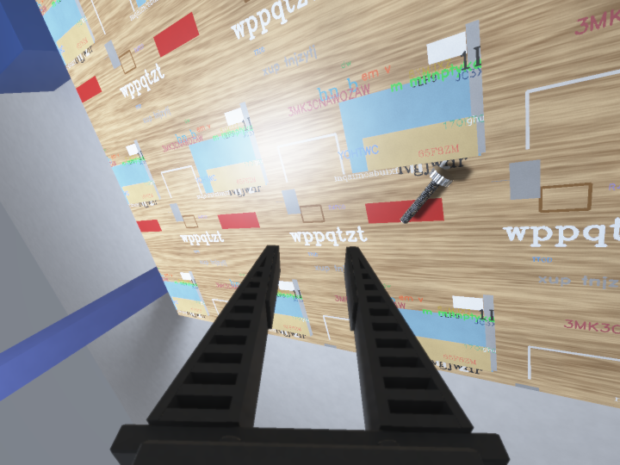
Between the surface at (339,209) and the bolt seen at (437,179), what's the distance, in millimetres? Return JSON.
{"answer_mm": 107}
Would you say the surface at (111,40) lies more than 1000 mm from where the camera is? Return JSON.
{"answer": false}
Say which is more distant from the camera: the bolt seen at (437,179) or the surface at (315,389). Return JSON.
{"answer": "surface at (315,389)"}
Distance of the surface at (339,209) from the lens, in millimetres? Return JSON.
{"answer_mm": 323}
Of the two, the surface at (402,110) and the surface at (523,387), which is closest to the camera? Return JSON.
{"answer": "surface at (402,110)"}
